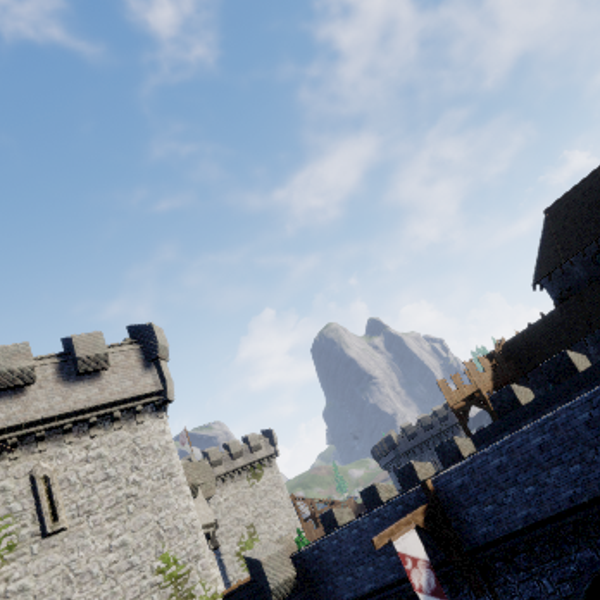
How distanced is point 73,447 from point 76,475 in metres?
1.15

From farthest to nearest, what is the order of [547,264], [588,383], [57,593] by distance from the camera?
[547,264] → [57,593] → [588,383]

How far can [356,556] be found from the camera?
961 inches

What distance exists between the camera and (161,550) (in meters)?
26.0

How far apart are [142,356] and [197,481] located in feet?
25.1

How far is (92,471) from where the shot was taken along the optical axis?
86.1ft

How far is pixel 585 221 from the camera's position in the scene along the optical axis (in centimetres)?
4190

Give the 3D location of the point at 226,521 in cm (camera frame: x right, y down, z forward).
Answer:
(-666, 2210, 6246)

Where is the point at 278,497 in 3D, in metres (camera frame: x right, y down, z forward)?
(-1.58, 21.44, 66.58)

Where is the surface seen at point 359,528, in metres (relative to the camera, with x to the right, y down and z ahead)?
(2.72, 9.19, 24.08)

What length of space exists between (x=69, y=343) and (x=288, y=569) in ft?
46.1

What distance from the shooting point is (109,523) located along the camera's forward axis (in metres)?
25.6

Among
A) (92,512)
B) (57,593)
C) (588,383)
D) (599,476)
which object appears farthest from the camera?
(92,512)

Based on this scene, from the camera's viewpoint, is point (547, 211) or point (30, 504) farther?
point (547, 211)

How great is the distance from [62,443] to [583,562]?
67.9ft

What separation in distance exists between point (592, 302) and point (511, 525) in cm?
2713

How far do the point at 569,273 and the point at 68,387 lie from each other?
36410mm

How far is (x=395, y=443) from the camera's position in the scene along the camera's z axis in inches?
2888

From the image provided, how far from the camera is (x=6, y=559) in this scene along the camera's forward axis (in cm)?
2340

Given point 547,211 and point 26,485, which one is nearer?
point 26,485

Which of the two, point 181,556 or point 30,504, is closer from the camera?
point 30,504

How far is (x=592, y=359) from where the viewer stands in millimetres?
39573

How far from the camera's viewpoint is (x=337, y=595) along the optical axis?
25.6m
